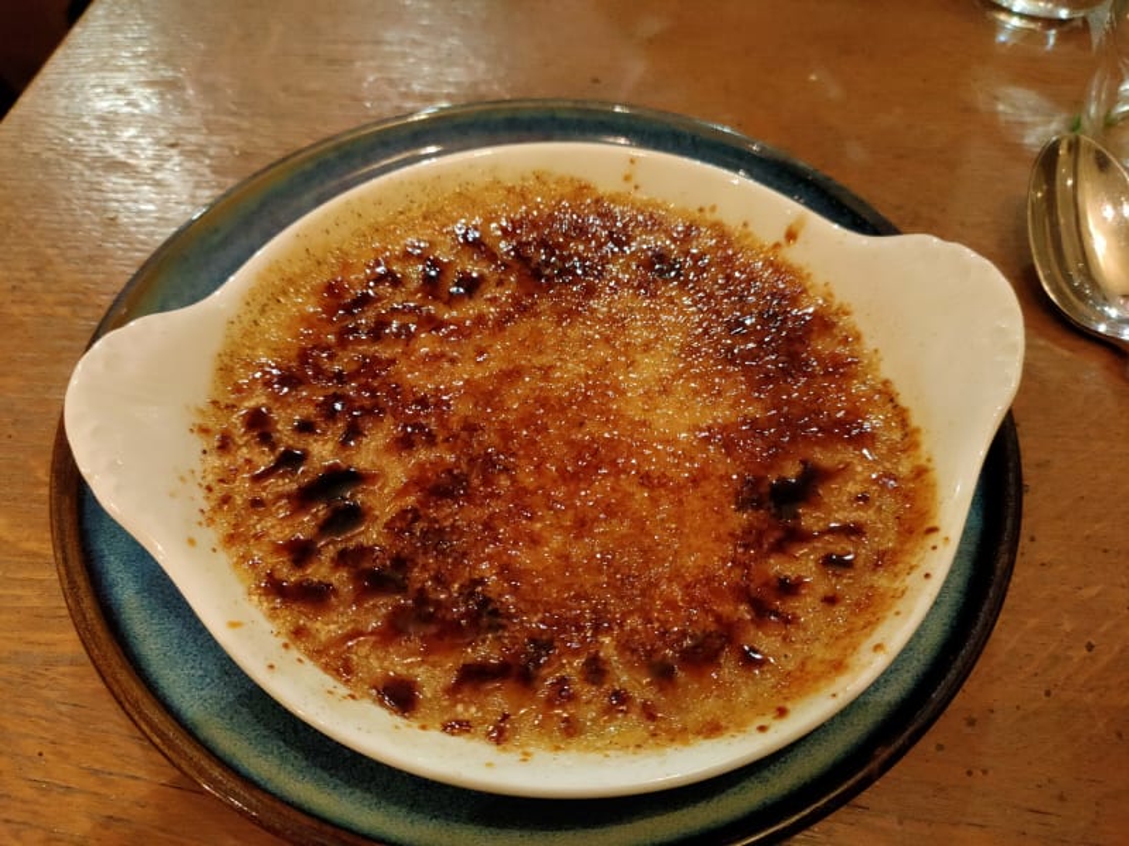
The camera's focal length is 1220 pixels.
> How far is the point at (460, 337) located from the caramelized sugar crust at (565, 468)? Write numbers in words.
four centimetres
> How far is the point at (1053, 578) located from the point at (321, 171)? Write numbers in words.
eighteen centimetres
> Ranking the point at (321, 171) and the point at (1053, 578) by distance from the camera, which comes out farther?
the point at (321, 171)
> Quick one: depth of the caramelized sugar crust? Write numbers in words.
twenty-three centimetres
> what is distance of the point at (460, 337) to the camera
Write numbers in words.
twenty-five centimetres
